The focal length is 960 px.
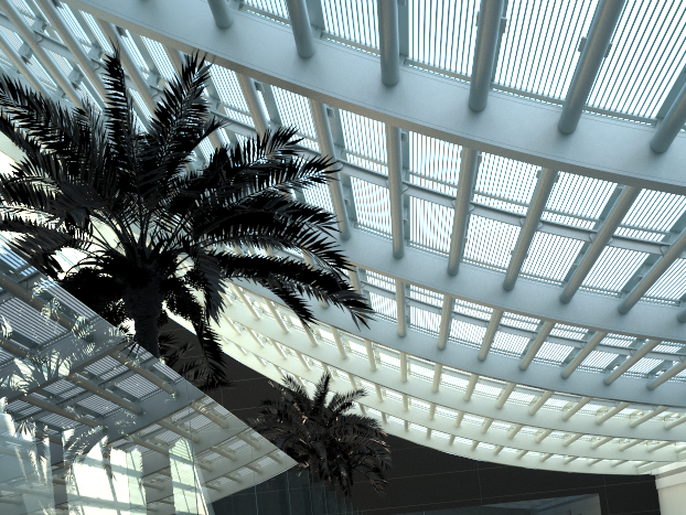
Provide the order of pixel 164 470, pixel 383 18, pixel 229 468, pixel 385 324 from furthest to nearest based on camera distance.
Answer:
pixel 385 324, pixel 383 18, pixel 229 468, pixel 164 470

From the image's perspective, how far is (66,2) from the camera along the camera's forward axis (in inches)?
458

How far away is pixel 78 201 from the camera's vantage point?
368 inches

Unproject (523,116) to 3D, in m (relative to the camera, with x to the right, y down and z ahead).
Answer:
(1.87, -1.41, 10.65)

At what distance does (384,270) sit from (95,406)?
38.9 feet

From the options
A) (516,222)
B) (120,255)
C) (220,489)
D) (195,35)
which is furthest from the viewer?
(516,222)

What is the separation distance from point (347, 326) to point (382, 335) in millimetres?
823

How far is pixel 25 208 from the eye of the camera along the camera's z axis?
10.2 metres

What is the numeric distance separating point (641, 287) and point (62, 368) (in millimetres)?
11655

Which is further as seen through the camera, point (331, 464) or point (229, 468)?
point (331, 464)

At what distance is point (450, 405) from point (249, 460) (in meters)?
18.9

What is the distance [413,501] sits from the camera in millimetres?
39471

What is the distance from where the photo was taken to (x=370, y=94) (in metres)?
10.9

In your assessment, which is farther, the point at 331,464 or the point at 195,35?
the point at 331,464

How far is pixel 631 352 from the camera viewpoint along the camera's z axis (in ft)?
62.4

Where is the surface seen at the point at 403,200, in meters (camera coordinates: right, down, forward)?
(0.90, -0.82, 15.15)

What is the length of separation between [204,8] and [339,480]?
29576 millimetres

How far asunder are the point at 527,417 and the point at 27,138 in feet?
64.5

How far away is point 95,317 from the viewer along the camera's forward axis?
205 inches

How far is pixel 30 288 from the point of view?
4.32 m

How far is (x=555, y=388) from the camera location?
21.8m

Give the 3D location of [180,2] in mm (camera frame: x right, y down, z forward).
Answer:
(-1766, -2669, 11314)

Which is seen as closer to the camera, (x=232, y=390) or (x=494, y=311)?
(x=494, y=311)
